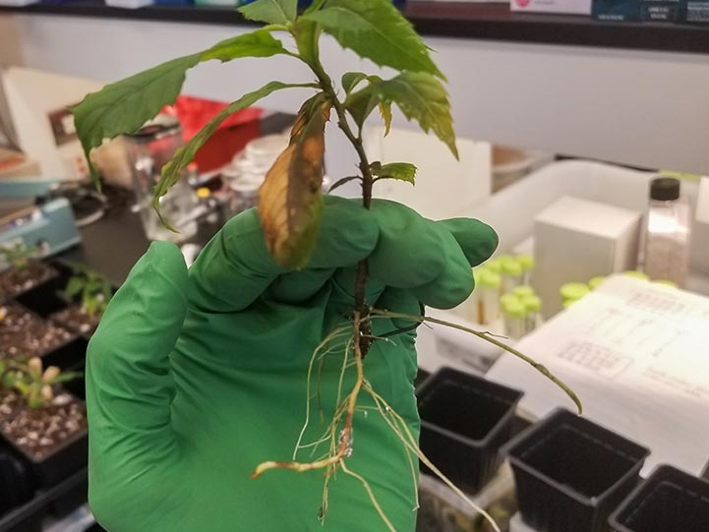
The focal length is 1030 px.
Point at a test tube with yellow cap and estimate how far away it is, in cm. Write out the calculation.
Location: (488, 297)
Opposite edges: (486, 325), (490, 270)
Apparent span = √((490 - 486)² + (325 - 270)²) = 55 px
True span ≈ 5.7 cm
Distance from the camera = focal length × true span / apparent span = 1030 × 5.7 / 55 = 106.7 cm
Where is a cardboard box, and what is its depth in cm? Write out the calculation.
Location: (581, 245)
Opposite edges: (532, 278), (633, 210)
Apparent span = √((633 - 532)² + (278 - 210)²) = 122 px
True span ≈ 12.8 cm
Distance from the camera = focal length × true span / apparent span = 1030 × 12.8 / 122 = 108.1 cm
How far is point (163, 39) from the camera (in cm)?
113.3
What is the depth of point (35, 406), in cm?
96.9
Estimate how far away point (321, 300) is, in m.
0.680
